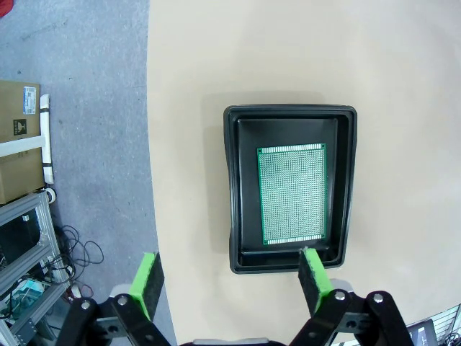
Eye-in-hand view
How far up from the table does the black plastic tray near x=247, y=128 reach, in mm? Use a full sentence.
The black plastic tray near x=247, y=128 rises 35 mm from the table.

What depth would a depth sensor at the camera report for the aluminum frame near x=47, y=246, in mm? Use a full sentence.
Looking through the camera, the aluminum frame near x=47, y=246 is about 1110 mm away.

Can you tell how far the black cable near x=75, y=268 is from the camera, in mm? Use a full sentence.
The black cable near x=75, y=268 lies at roughly 1339 mm from the camera.

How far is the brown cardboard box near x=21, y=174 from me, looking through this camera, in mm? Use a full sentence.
Relative to the camera, the brown cardboard box near x=21, y=174 sits at a depth of 1003 mm.

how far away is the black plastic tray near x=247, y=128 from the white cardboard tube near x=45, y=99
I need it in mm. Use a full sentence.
The distance from the white cardboard tube near x=45, y=99 to the black plastic tray near x=247, y=128 is 1323 mm.

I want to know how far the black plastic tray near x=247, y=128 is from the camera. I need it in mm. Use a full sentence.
In this image, the depth of the black plastic tray near x=247, y=128 is roughly 279 mm.

